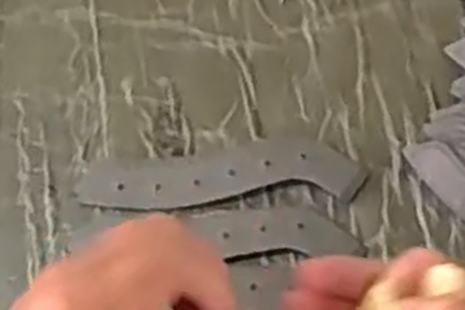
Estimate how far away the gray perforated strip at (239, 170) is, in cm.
53.8
